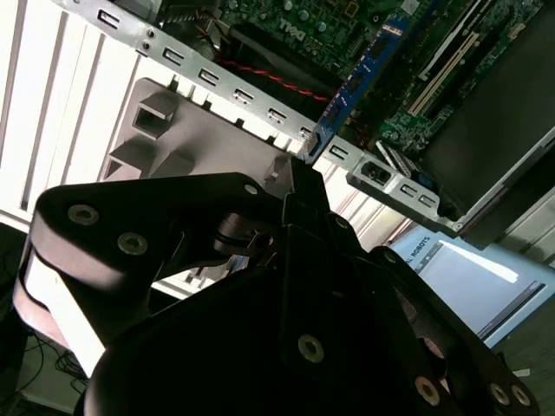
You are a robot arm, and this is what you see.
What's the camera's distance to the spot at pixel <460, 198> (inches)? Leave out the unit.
10.5
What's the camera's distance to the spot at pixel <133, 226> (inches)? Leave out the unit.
3.0
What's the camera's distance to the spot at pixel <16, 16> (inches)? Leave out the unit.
13.3
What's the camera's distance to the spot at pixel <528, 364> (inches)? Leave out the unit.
68.9
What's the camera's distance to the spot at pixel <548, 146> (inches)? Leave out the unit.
8.1
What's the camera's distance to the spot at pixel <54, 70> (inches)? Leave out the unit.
14.2
